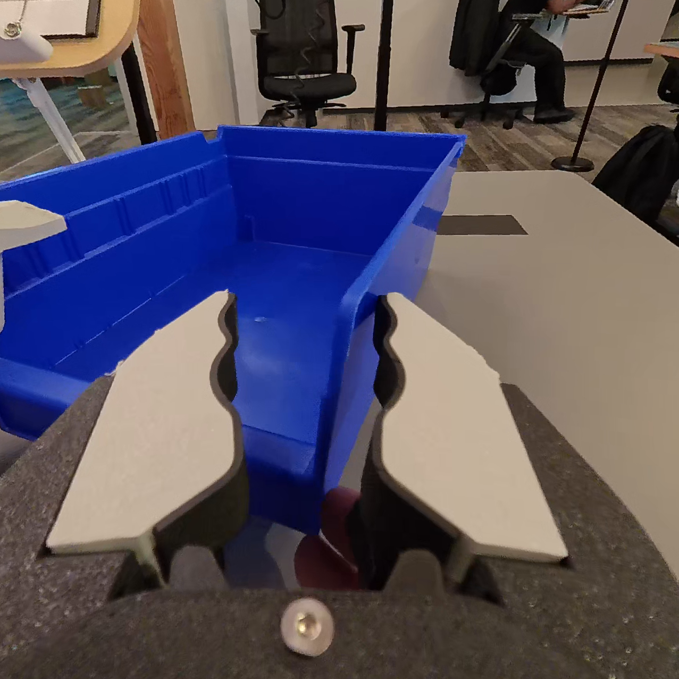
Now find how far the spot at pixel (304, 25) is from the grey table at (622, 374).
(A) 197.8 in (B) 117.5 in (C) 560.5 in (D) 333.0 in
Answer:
B
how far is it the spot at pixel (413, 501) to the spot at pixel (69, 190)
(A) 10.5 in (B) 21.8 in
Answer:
A
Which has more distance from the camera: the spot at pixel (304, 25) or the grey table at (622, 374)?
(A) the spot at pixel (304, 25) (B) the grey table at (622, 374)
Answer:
A
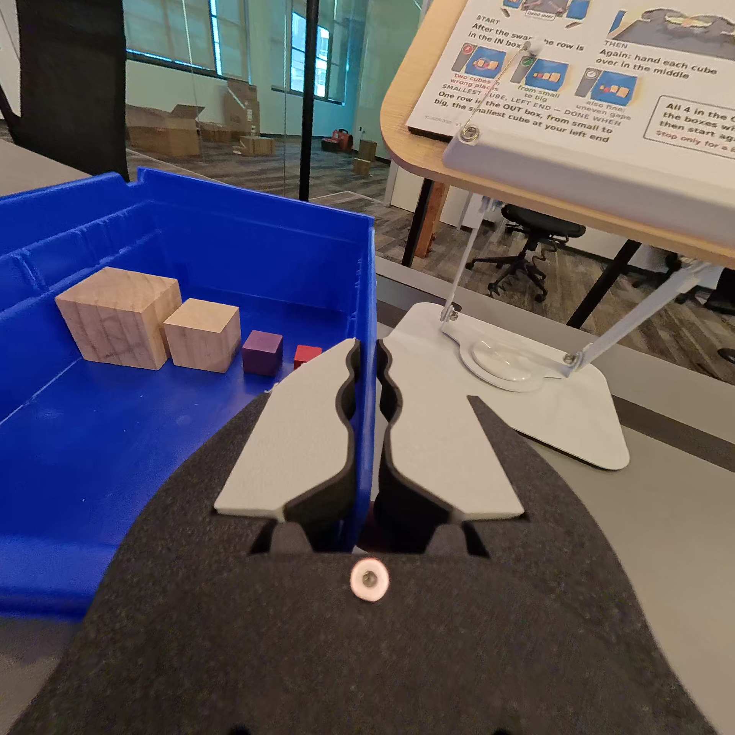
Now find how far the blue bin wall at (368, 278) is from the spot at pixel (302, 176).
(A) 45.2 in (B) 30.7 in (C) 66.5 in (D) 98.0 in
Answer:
C
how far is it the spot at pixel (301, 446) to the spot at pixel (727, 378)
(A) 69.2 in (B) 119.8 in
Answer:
B
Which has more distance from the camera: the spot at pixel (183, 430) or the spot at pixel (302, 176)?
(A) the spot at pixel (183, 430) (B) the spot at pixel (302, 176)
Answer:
B
